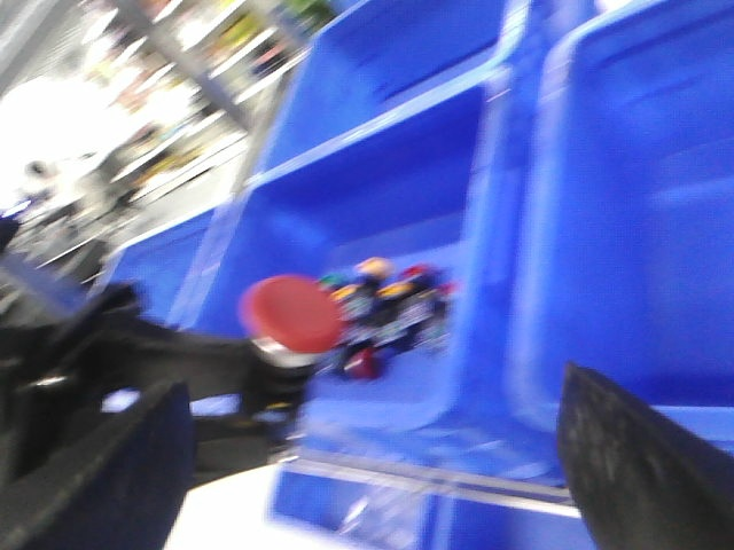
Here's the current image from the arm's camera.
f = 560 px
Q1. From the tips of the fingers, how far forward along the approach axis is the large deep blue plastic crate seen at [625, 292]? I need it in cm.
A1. 29.0 cm.

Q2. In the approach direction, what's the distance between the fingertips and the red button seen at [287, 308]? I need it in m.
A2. 0.083 m.

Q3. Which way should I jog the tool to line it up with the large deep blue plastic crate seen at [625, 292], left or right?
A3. Right.

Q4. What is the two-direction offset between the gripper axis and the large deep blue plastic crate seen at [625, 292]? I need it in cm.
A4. Right: 18.9 cm / down: 9.8 cm.

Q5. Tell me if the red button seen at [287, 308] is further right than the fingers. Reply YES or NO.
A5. NO.

